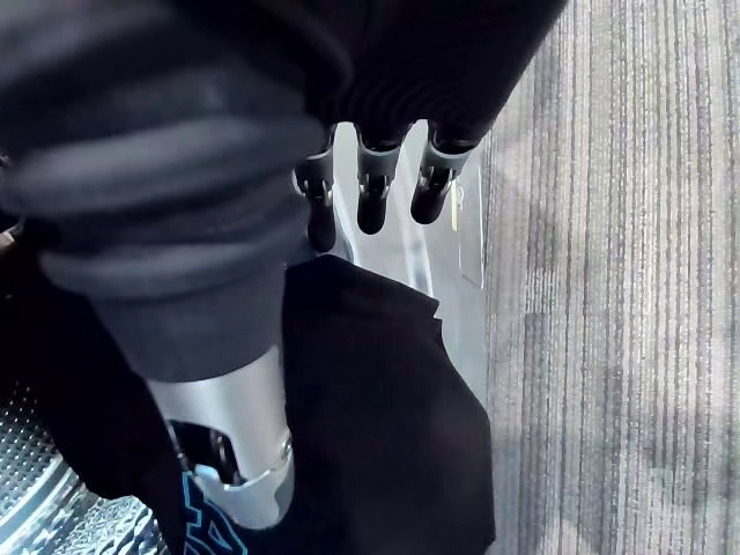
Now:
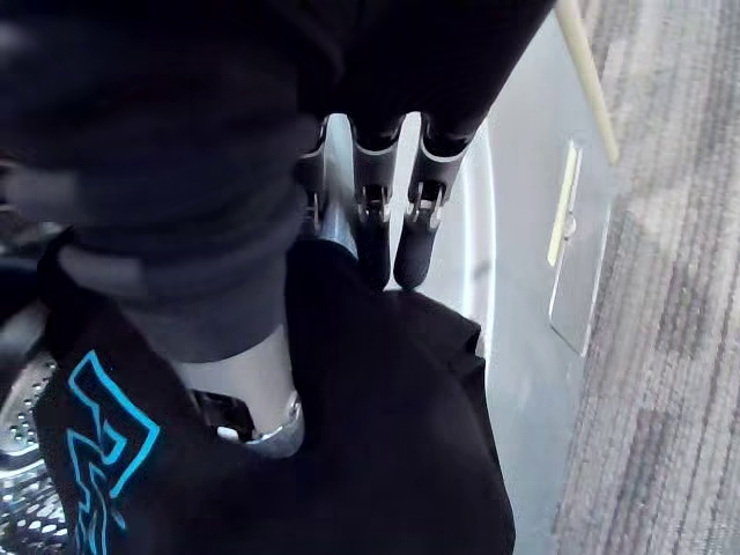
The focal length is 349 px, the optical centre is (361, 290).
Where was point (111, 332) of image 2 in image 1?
hidden
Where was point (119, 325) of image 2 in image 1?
hidden
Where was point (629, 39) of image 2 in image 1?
hidden
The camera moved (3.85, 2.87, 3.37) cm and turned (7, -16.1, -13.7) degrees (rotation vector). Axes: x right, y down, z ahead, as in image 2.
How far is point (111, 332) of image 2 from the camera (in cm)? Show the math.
Same point in image 1: hidden, so can't triangulate
Depth: about 11.1 cm
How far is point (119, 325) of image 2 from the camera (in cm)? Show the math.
Same point in image 1: hidden, so can't triangulate
Depth: about 11.0 cm
